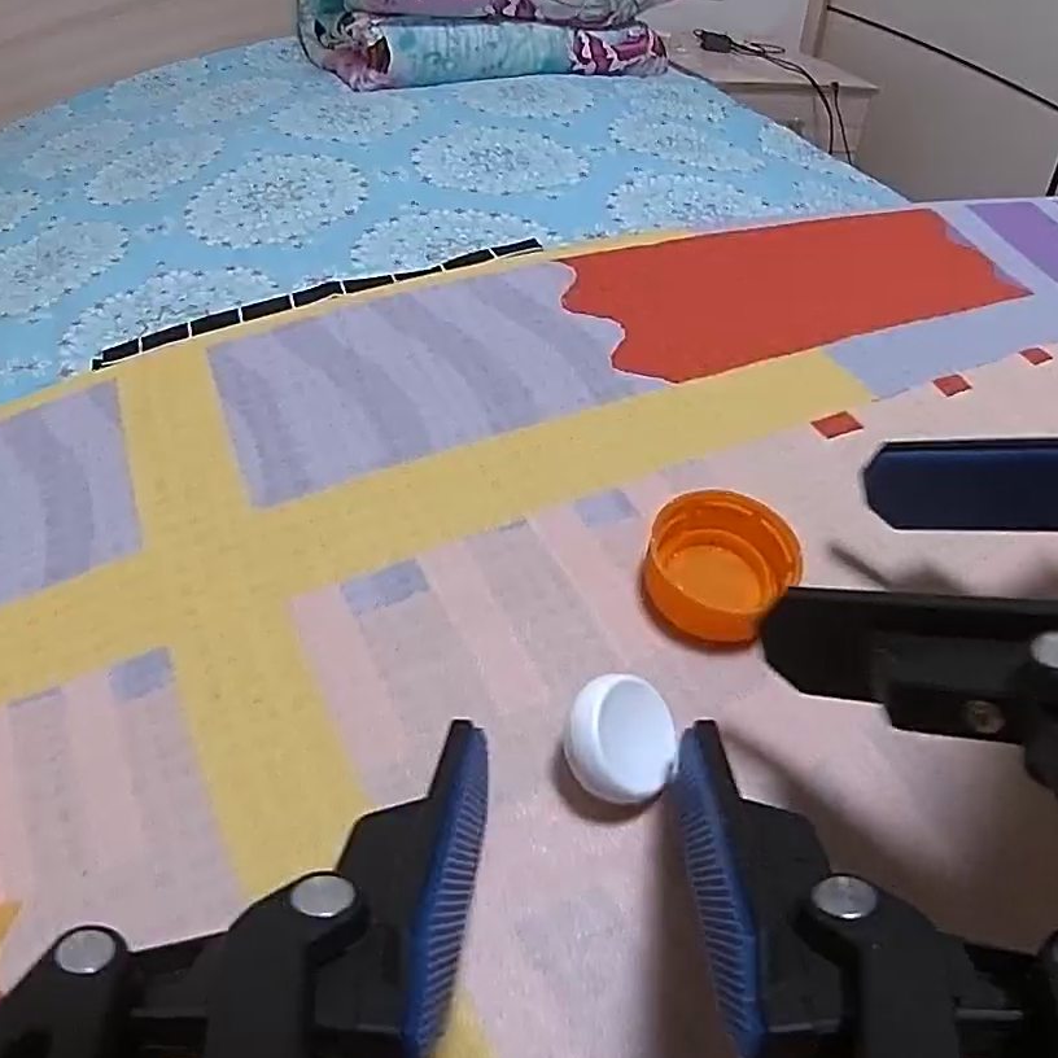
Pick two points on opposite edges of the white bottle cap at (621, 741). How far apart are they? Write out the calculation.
Actual span: about 2.1 cm
Edge pixels: (607, 800), (637, 677)
Apparent span = sqrt((637 - 607)^2 + (800 - 677)^2) = 127 px
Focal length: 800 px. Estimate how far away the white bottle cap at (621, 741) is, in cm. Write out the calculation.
Depth = focal length * actual span / apparent span = 800 * 2.1 / 127 = 13.2 cm
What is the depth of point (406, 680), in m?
0.14
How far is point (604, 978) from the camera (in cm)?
11.0
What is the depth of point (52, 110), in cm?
111.8
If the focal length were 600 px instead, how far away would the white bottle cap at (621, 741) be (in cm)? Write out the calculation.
Depth = focal length * actual span / apparent span = 600 * 2.1 / 127 = 9.9 cm
